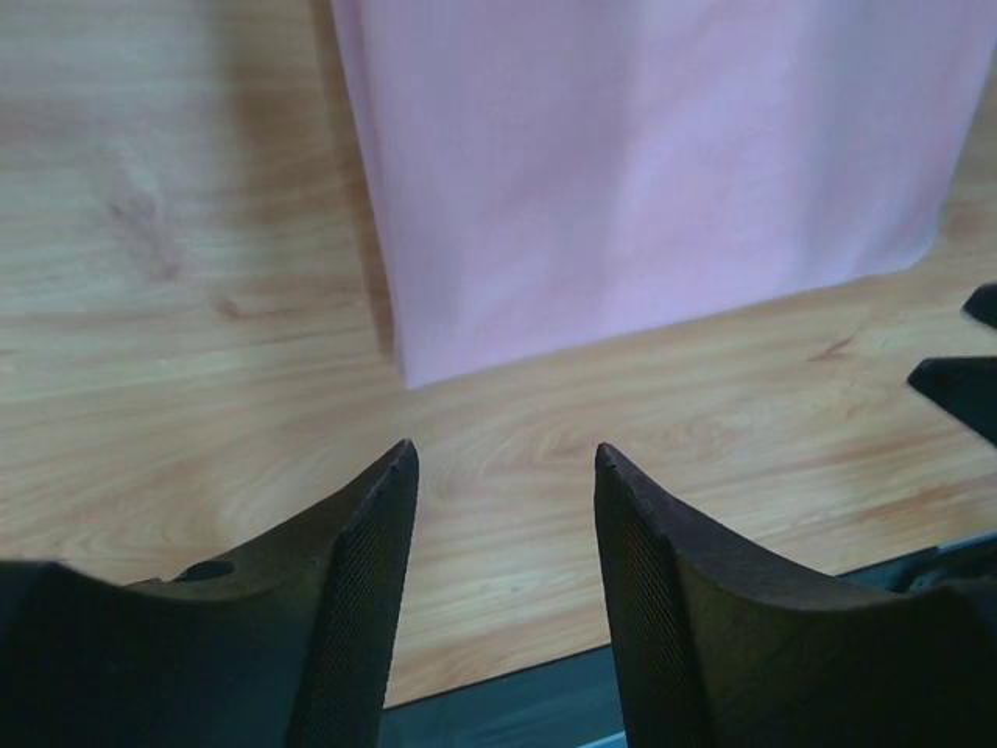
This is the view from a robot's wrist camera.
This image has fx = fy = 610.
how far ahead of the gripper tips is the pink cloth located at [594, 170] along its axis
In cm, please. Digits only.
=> 7.6
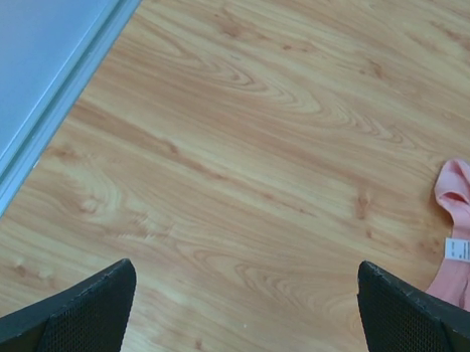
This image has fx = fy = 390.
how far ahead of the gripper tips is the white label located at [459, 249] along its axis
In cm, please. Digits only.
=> 16.9
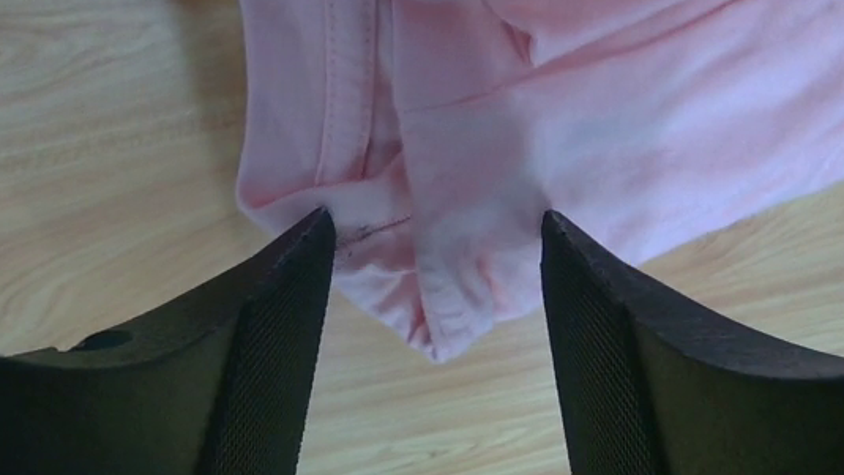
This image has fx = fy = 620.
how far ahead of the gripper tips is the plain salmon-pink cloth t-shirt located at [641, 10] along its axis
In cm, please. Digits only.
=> 1.7
